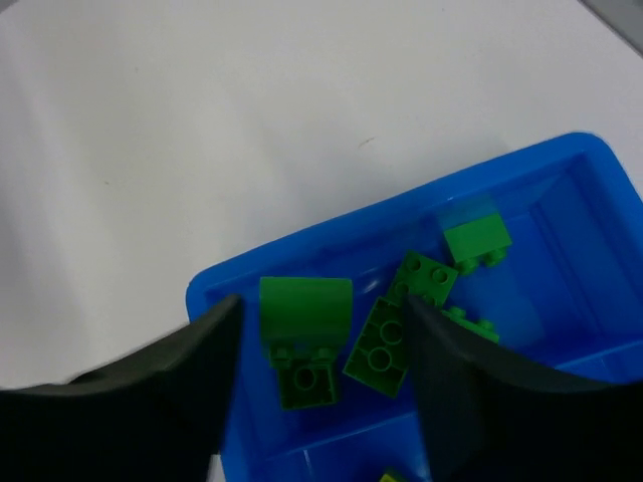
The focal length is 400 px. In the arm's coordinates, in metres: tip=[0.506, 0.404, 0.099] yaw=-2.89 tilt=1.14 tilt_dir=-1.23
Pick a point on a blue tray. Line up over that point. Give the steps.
Blue tray: pixel (561, 301)
Where the gripper would land: (321, 303)
Gap right in the image: about 0.119 m
Gap up in the image: about 0.010 m
Image right, in the arm's axes = (cos(yaw), sin(yaw)) = (cos(-2.89), sin(-2.89)) = (-0.969, -0.249)
Image up, in the arm's axes = (-sin(yaw), cos(yaw)) = (0.249, -0.969)
Move = gap right * image right + gap up * image up = 0.119 * (-0.969, -0.249) + 0.010 * (0.249, -0.969) = (-0.113, -0.039) m
Target = tip + move = (0.506, 0.404) + (-0.113, -0.039) = (0.393, 0.365) m
Distance to move = sqrt((-0.113)^2 + (-0.039)^2) = 0.120 m
Lined up to begin with (within 0.02 m)? 0.120 >= 0.02, so no
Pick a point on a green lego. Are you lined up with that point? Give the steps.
Green lego: pixel (483, 238)
Where the gripper would land: (321, 303)
Gap right in the image: about 0.076 m
Gap up in the image: about 0.041 m
Image right, in the arm's axes = (cos(yaw), sin(yaw)) = (cos(-2.89), sin(-2.89)) = (-0.969, -0.249)
Image up, in the arm's axes = (-sin(yaw), cos(yaw)) = (0.249, -0.969)
Move = gap right * image right + gap up * image up = 0.076 * (-0.969, -0.249) + 0.041 * (0.249, -0.969) = (-0.063, -0.059) m
Target = tip + move = (0.506, 0.404) + (-0.063, -0.059) = (0.443, 0.345) m
Distance to move = sqrt((-0.063)^2 + (-0.059)^2) = 0.086 m
Lined up (within 0.02 m)? 0.086 >= 0.02, so no
